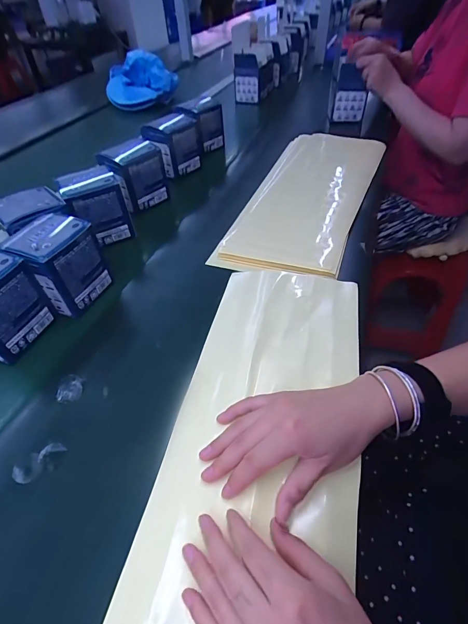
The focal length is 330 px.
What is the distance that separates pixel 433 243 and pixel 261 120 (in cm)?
62.4

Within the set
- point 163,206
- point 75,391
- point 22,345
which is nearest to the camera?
point 75,391

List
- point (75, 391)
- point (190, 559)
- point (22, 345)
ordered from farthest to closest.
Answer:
point (22, 345), point (75, 391), point (190, 559)

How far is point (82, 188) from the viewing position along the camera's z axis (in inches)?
18.35

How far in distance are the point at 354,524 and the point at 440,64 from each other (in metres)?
0.950

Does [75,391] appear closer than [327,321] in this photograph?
Yes

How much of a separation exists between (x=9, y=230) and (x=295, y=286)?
36.6cm

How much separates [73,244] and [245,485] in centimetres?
31.4

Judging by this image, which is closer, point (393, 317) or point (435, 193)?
point (435, 193)

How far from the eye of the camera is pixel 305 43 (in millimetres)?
1278

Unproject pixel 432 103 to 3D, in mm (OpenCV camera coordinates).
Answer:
(444, -464, 735)

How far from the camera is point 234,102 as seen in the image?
101.3 centimetres

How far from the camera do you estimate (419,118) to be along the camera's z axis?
770 millimetres

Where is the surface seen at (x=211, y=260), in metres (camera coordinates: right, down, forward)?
(-0.033, -0.074, 0.475)

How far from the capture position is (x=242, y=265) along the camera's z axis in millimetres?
458

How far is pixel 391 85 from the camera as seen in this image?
76.9 centimetres

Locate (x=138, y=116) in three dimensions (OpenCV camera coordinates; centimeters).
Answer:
(-30.3, -61.9, 104.3)

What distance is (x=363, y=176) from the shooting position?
78.5 cm

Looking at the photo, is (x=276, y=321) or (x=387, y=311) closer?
(x=276, y=321)

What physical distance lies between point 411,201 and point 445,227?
121 mm

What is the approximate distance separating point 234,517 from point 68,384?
0.213 metres

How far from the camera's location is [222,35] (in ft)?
5.848

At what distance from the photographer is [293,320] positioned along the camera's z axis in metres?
0.398
